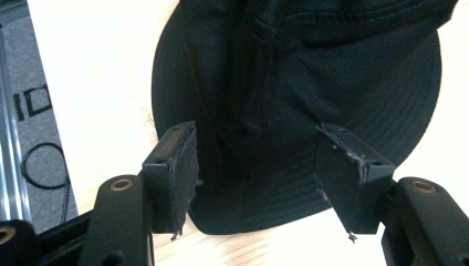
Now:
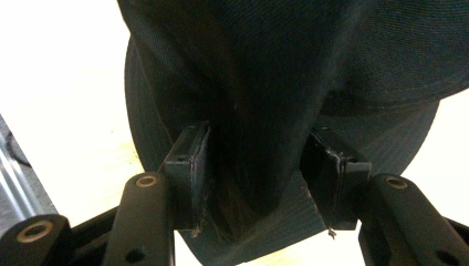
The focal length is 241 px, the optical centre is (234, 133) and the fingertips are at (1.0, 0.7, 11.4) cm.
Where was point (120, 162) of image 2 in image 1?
[135, 124]
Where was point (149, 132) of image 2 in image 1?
[166, 103]
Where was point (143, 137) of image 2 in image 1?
[160, 106]
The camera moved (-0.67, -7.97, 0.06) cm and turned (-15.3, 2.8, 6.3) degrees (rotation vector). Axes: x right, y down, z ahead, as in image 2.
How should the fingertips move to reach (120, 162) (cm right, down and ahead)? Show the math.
Match in image 1: (135, 124)
Lens distortion: small
Without the rotation = (135, 124) rotated by (15.3, -2.8, -6.3) degrees = (112, 69)
Shift in y = 69 - 162 = -93 px
Pixels from centre = 69 - 133 = -64 px
Depth = (focal length * move down - pixels from centre * move ahead) / shift = (241 * (-7.97) - (-64) * 0.06) / (-93) = (-1920.77 - (-3.84)) / (-93) = -1916.93 / (-93) = 20.6 cm
Right of the camera: about -9.9 cm
Down from the camera: about 2.5 cm
Offset = (right, down, depth) - fingertips = (-9.9, 2.5, 20.6) - (1.0, 0.7, 11.4) = (-10.9, 1.8, 9.2) cm
Is that point where the fingertips would close? no
